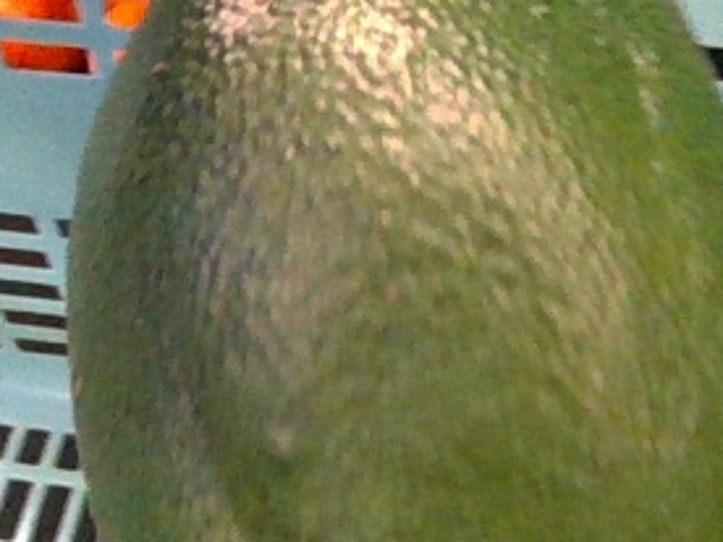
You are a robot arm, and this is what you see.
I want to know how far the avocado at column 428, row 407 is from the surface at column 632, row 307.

1.4 cm

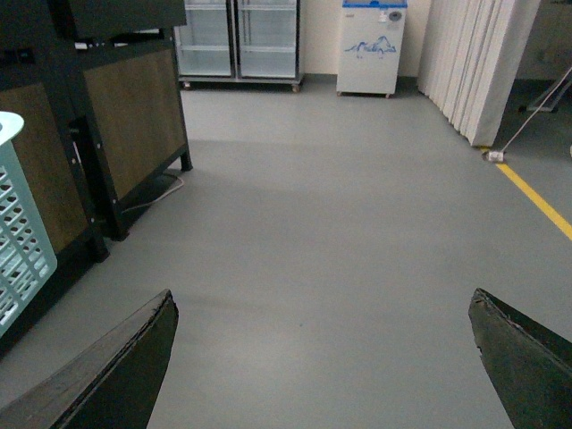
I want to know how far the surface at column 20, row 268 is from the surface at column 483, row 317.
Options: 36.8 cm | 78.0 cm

78.0 cm

